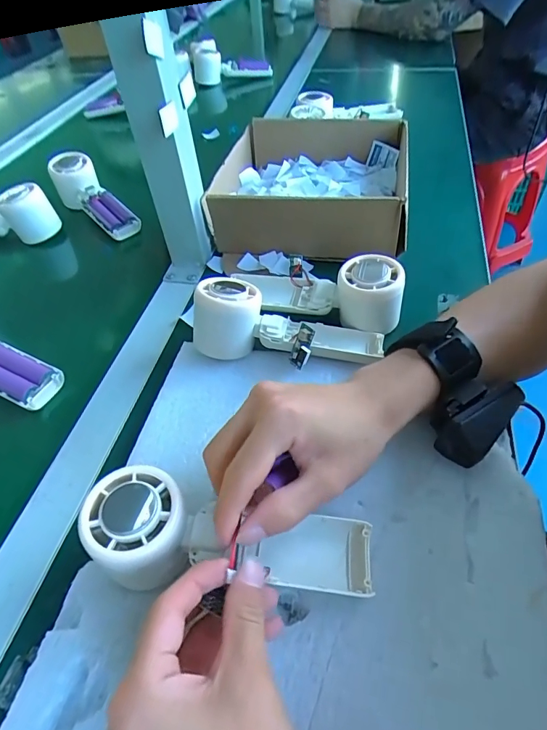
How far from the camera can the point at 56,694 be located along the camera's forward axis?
231 millimetres

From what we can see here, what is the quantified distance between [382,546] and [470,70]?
5.248ft

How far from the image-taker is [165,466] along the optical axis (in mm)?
316

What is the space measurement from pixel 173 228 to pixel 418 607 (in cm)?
40.4

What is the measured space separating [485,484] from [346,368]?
132 mm

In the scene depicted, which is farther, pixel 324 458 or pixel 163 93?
pixel 163 93

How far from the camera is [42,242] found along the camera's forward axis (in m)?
0.559

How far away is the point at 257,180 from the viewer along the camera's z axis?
56.3 centimetres

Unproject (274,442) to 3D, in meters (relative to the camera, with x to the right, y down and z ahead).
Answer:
(0.001, 0.040, 0.224)

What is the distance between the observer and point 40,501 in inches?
12.31

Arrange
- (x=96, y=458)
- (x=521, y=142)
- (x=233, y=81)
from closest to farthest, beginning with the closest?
(x=96, y=458) → (x=233, y=81) → (x=521, y=142)

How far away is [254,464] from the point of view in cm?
22.5

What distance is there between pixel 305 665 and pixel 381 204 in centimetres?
37.5

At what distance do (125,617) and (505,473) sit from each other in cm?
25.6

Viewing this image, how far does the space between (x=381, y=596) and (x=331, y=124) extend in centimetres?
53.2

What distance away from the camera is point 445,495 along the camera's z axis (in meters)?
0.288

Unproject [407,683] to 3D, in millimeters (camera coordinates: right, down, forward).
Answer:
(70, 165, 225)

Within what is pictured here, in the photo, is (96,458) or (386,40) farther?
(386,40)

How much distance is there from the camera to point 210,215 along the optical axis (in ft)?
1.519

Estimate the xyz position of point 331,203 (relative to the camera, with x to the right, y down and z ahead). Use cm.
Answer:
(5.7, -15.9, 42.5)

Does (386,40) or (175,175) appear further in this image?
(386,40)

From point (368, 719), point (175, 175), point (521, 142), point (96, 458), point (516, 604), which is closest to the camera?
point (368, 719)

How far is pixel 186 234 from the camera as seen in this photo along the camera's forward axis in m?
0.464
